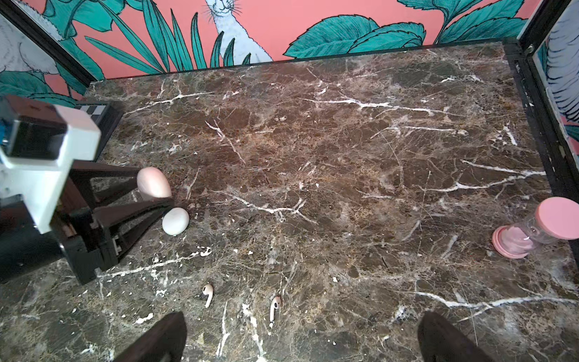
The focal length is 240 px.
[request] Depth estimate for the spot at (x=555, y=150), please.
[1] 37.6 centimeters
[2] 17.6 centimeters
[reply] [1] 37.6 centimeters
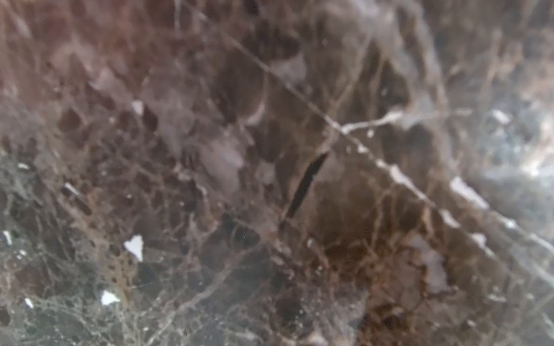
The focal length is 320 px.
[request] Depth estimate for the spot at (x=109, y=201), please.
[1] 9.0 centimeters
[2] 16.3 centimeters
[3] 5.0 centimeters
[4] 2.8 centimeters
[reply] [1] 9.0 centimeters
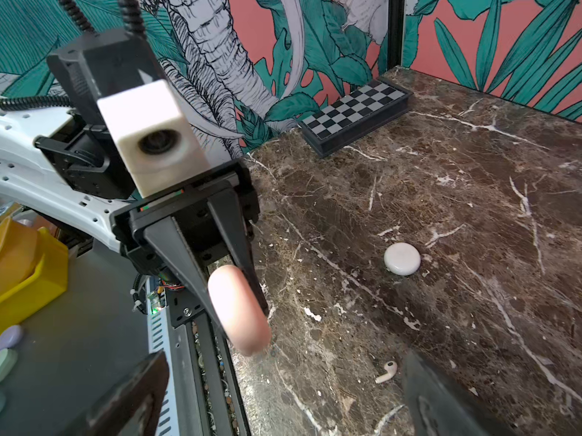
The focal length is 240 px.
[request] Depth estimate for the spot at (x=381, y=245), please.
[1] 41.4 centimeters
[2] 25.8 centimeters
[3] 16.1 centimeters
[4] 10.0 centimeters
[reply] [1] 41.4 centimeters
